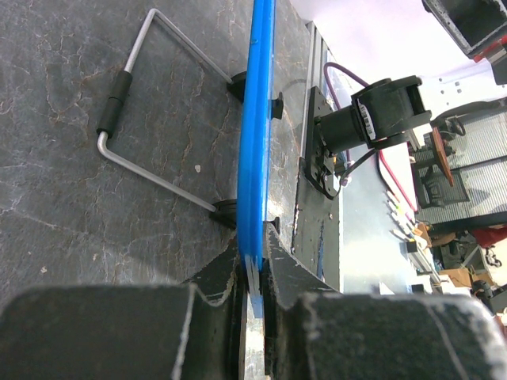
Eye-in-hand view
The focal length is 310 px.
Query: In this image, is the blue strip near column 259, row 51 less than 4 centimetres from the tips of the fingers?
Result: No.
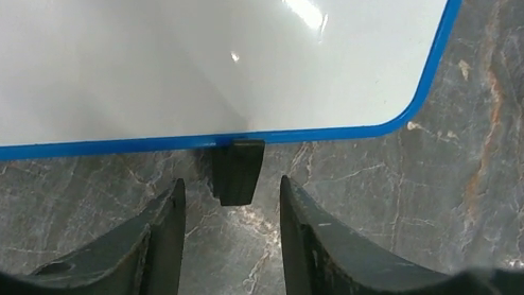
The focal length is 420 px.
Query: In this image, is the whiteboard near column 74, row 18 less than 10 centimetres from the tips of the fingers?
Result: Yes.
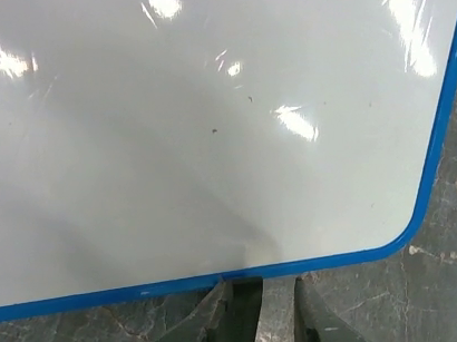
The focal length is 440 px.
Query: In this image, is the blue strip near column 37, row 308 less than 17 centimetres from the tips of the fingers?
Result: Yes.
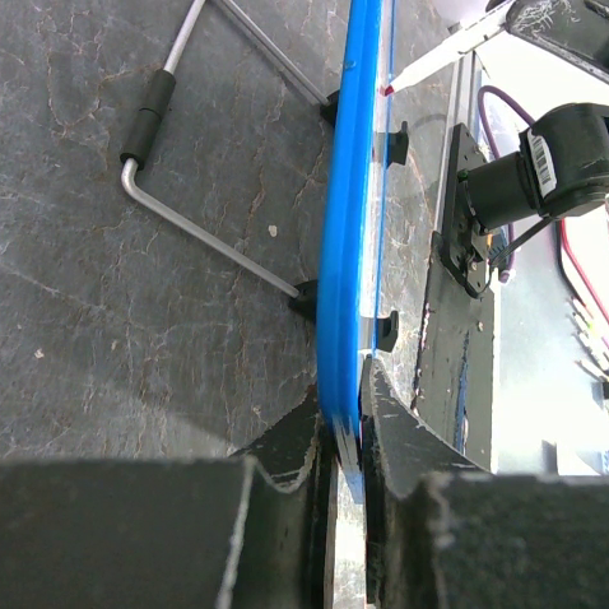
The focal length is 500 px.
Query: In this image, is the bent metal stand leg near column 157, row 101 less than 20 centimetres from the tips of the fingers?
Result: Yes.
